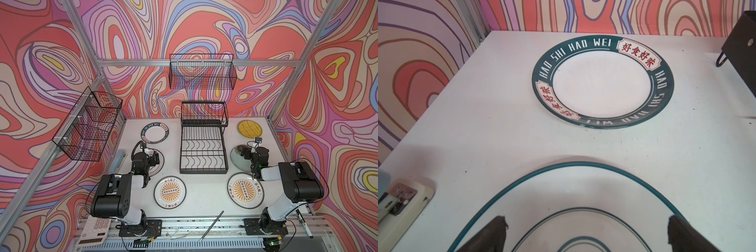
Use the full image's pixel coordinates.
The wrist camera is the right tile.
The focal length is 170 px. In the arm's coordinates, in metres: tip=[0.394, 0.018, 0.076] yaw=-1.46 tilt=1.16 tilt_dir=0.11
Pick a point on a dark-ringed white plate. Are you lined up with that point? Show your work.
Dark-ringed white plate: pixel (579, 191)
Where the gripper would land if lowered straight down: (585, 245)
Gap right in the picture ≈ -0.005 m
Gap up in the picture ≈ 0.041 m
Picture right, in the arm's axes = (cos(yaw), sin(yaw)) = (cos(-1.46), sin(-1.46)) = (0.111, -0.994)
Picture up, in the arm's axes = (-sin(yaw), cos(yaw)) = (0.994, 0.111)
Move = gap right * picture right + gap up * picture up = -0.005 * (0.111, -0.994) + 0.041 * (0.994, 0.111) = (0.040, 0.010) m
New position = tip + move = (0.394, 0.018) + (0.040, 0.010) = (0.434, 0.028) m
Distance to move = sqrt(0.040^2 + 0.010^2) = 0.041 m
Lined up (within 0.02 m)? 0.041 >= 0.02, so no
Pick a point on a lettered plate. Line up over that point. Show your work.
Lettered plate: pixel (602, 83)
Where the gripper would land if lowered straight down: (585, 245)
Gap right in the picture ≈ 0.028 m
Gap up in the picture ≈ 0.195 m
Picture right, in the arm's axes = (cos(yaw), sin(yaw)) = (cos(-1.46), sin(-1.46)) = (0.111, -0.994)
Picture up, in the arm's axes = (-sin(yaw), cos(yaw)) = (0.994, 0.111)
Move = gap right * picture right + gap up * picture up = 0.028 * (0.111, -0.994) + 0.195 * (0.994, 0.111) = (0.197, -0.006) m
New position = tip + move = (0.394, 0.018) + (0.197, -0.006) = (0.591, 0.012) m
Distance to move = sqrt(0.197^2 + (-0.006)^2) = 0.197 m
Lined up before the move (within 0.02 m)? 0.197 >= 0.02, so no
